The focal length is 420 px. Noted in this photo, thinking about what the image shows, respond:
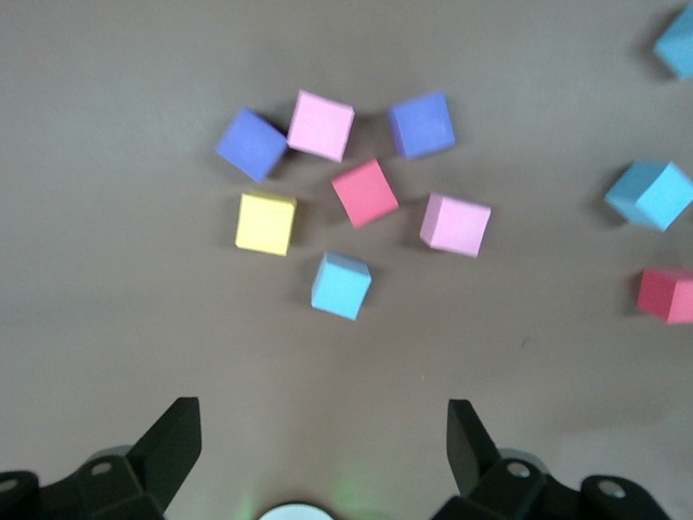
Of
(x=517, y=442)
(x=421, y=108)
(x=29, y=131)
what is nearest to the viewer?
(x=421, y=108)

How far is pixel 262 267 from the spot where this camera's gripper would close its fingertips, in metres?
0.429

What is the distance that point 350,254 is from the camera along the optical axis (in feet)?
1.898

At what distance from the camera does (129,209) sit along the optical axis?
54.2 centimetres

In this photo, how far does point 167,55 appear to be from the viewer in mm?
497

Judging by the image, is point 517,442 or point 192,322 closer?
point 192,322

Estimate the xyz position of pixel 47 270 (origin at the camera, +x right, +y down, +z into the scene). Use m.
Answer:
(-0.405, 0.007, 0.556)

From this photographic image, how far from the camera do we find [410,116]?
0.478 m

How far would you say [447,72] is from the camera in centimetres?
52.3

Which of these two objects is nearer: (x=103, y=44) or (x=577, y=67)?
(x=103, y=44)

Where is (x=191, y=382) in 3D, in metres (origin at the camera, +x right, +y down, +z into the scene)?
(-0.234, 0.174, 0.616)

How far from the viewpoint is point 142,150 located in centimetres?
52.3

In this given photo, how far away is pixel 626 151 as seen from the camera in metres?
0.565

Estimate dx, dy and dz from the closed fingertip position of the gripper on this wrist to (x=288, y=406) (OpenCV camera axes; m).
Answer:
(-0.083, 0.154, 0.473)

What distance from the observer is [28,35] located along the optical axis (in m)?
0.481

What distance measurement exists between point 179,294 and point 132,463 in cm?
49.6

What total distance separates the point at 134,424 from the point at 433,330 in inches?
18.52

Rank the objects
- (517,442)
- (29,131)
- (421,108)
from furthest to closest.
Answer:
(517,442) > (29,131) > (421,108)

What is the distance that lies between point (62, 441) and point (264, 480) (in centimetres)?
31.1

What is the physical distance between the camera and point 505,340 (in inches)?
24.81

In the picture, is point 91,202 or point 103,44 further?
point 91,202

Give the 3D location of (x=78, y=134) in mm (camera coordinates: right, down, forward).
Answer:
(-335, -160, 513)

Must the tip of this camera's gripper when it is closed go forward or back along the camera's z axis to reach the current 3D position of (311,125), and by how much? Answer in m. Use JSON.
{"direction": "forward", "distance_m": 0.307}

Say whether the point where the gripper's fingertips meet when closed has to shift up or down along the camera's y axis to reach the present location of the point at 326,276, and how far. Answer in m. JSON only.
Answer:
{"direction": "up", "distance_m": 0.047}

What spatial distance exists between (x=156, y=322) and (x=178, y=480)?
503 millimetres

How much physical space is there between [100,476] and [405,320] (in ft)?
1.735

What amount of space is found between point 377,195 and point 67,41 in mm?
404
